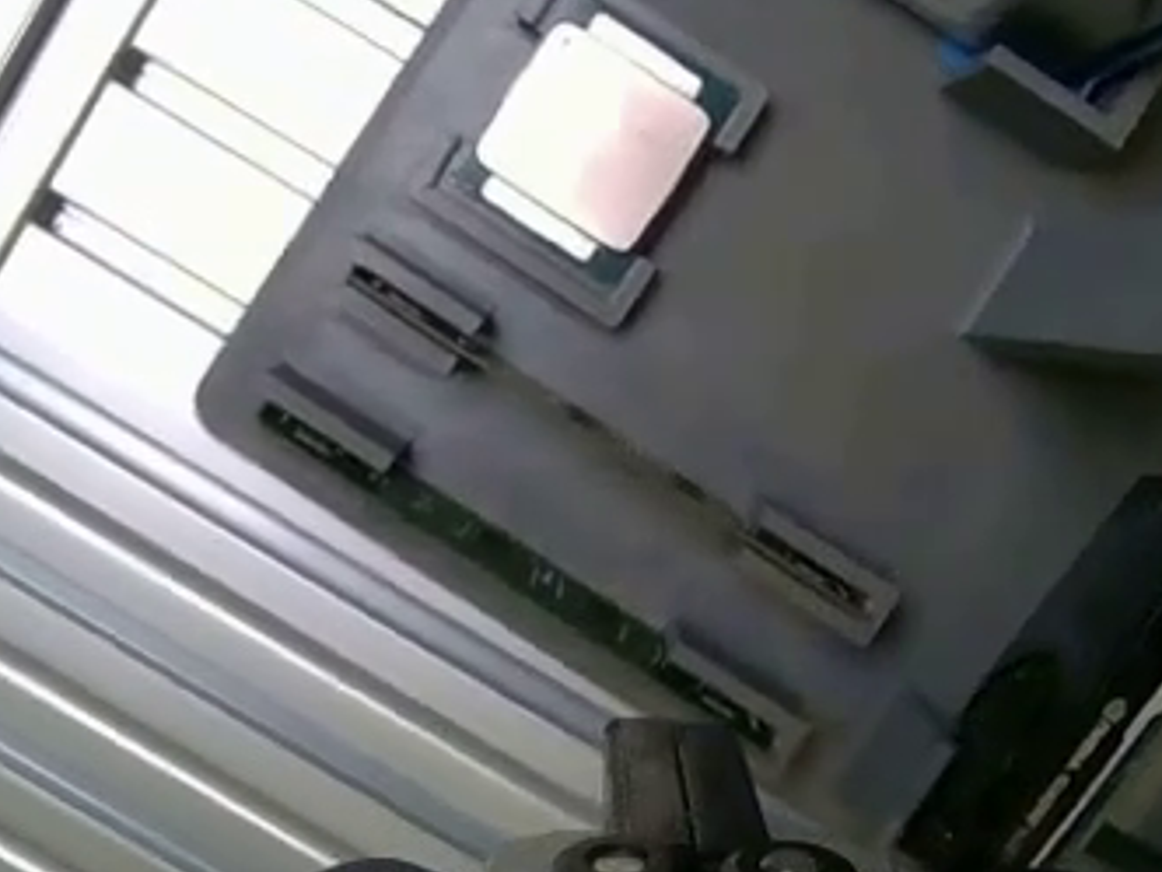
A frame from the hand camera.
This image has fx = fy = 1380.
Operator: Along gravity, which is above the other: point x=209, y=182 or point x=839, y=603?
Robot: Point x=839, y=603
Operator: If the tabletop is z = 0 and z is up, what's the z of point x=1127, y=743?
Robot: 8.0 cm
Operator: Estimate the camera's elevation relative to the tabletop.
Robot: 33.1 cm
